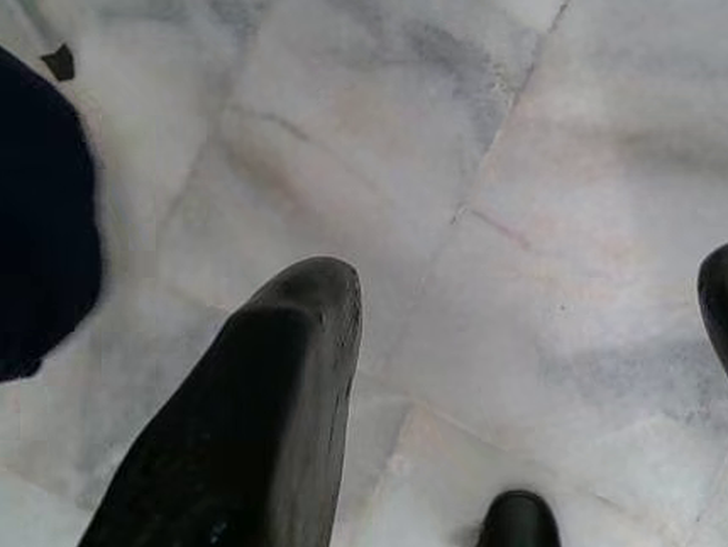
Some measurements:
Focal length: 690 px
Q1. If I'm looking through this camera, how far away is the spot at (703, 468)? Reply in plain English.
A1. 593 millimetres from the camera.

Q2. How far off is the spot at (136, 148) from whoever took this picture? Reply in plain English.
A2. That's 741 millimetres.

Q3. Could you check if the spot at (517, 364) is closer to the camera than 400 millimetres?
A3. Nope.

